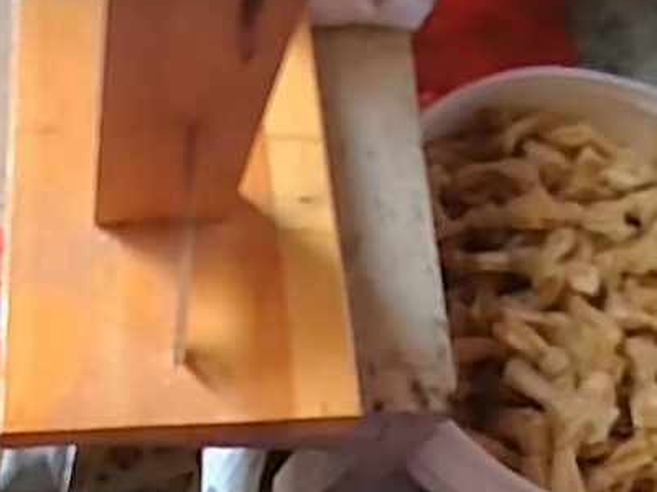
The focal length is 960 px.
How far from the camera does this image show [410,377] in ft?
1.38

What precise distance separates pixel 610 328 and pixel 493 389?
0.07m

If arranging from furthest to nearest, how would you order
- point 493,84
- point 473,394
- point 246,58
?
point 493,84
point 473,394
point 246,58

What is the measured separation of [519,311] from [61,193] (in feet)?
0.95

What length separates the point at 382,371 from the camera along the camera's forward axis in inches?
16.53

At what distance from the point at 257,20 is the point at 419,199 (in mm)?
200

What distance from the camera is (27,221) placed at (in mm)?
378

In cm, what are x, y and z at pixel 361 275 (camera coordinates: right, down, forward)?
(1.4, 1.3, 43.9)

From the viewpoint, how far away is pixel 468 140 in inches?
25.93

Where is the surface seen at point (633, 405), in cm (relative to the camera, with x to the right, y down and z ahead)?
(16.7, 8.9, 56.9)

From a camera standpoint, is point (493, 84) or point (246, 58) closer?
point (246, 58)

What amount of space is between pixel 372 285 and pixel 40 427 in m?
0.16

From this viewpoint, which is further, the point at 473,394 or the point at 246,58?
the point at 473,394

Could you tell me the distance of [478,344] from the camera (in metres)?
0.56

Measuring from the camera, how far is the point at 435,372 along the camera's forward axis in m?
0.42

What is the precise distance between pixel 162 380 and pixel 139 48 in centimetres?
14.0

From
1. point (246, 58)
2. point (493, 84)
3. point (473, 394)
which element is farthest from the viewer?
point (493, 84)

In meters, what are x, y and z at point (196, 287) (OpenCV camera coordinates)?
(-0.054, 0.017, 0.388)

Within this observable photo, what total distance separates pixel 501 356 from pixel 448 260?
0.220 feet

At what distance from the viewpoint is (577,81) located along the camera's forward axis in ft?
2.10

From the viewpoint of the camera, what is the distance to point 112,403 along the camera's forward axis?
0.36 metres

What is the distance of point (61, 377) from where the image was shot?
14.05 inches
